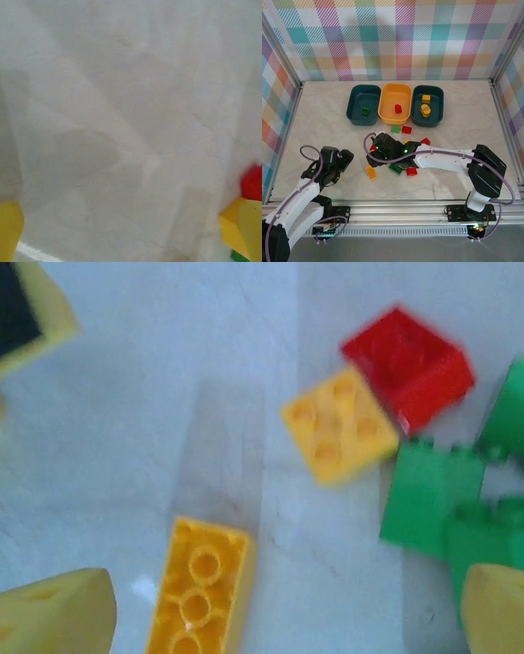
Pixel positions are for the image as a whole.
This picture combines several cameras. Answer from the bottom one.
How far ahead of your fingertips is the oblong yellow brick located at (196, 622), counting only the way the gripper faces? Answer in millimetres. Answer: 58 millimetres from the fingertips.
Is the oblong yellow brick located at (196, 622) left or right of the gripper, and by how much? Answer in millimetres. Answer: Approximately 33 millimetres to the left.
